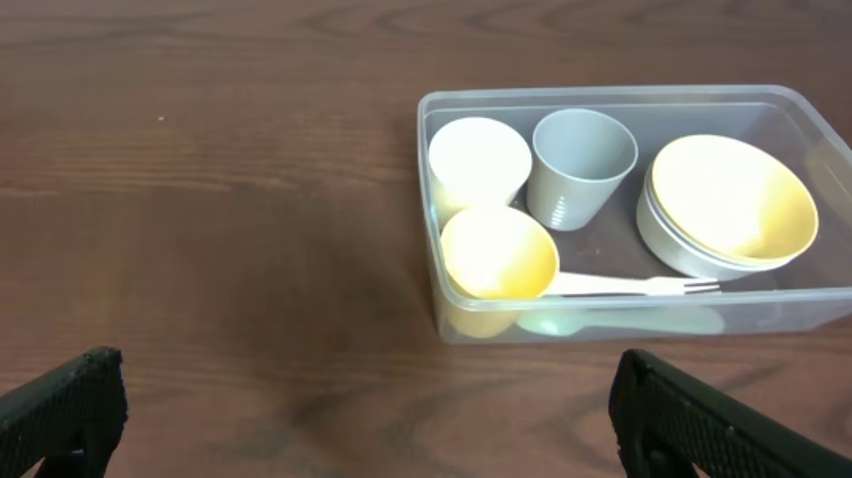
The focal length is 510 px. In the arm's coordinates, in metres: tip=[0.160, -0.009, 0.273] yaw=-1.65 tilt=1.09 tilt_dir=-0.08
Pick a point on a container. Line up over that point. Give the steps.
Container: at (799, 296)
Where the gripper would land: below the picture
Error right in the picture ≈ 0.279 m
Error up in the picture ≈ 0.112 m
Picture right, in the arm's axes = (cos(yaw), sin(yaw)) = (cos(-1.65), sin(-1.65)) = (-0.079, -0.997)
Picture up, in the arm's axes = (-sin(yaw), cos(yaw)) = (0.997, -0.079)
Move = error right · picture right + error up · picture up = 0.279 · (-0.079, -0.997) + 0.112 · (0.997, -0.079) = (0.090, -0.287) m
New position = tip + move = (0.160, -0.009) + (0.090, -0.287) = (0.250, -0.296) m
Length of the move = √(0.090² + (-0.287)²) = 0.301 m
Lined up to begin with (within 0.02 m)? 0.301 ≥ 0.02, so no
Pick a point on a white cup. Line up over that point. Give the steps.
White cup: at (477, 154)
Where the gripper would land: below the picture
Error right in the picture ≈ 0.088 m
Error up in the picture ≈ 0.224 m
Picture right, in the arm's axes = (cos(yaw), sin(yaw)) = (cos(-1.65), sin(-1.65)) = (-0.079, -0.997)
Picture up, in the arm's axes = (-sin(yaw), cos(yaw)) = (0.997, -0.079)
Move = error right · picture right + error up · picture up = 0.088 · (-0.079, -0.997) + 0.224 · (0.997, -0.079) = (0.216, -0.105) m
New position = tip + move = (0.160, -0.009) + (0.216, -0.105) = (0.376, -0.114) m
Length of the move = √(0.216² + (-0.105)²) = 0.240 m
Lined up to begin with (within 0.02 m)? 0.240 ≥ 0.02, so no
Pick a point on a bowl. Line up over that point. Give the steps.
Bowl: at (731, 197)
Where the gripper would land: below the picture
Error right in the picture ≈ 0.304 m
Error up in the picture ≈ 0.218 m
Picture right, in the arm's axes = (cos(yaw), sin(yaw)) = (cos(-1.65), sin(-1.65)) = (-0.079, -0.997)
Picture up, in the arm's axes = (-sin(yaw), cos(yaw)) = (0.997, -0.079)
Move = error right · picture right + error up · picture up = 0.304 · (-0.079, -0.997) + 0.218 · (0.997, -0.079) = (0.193, -0.320) m
New position = tip + move = (0.160, -0.009) + (0.193, -0.320) = (0.353, -0.329) m
Length of the move = √(0.193² + (-0.320)²) = 0.374 m
Lined up to begin with (within 0.02 m)? 0.374 ≥ 0.02, so no
